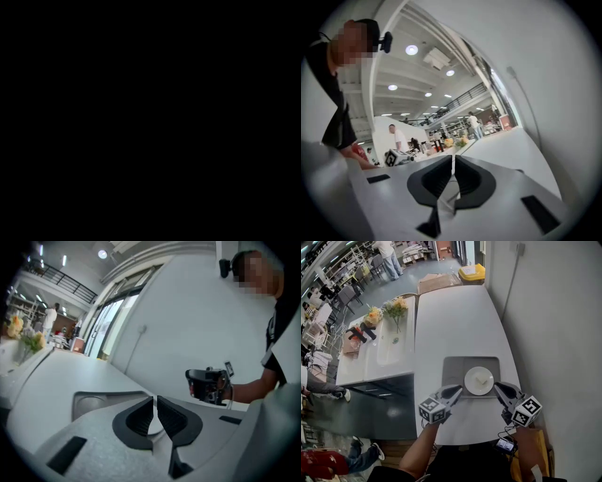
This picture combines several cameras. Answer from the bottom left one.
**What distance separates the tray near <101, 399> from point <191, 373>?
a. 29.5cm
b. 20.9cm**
a

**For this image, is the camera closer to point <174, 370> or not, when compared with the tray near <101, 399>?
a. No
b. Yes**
a

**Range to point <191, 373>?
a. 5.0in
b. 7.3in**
b

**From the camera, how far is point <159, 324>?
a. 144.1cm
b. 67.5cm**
b

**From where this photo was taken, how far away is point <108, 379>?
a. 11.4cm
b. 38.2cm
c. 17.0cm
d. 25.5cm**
b

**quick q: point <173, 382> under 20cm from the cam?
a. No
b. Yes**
a

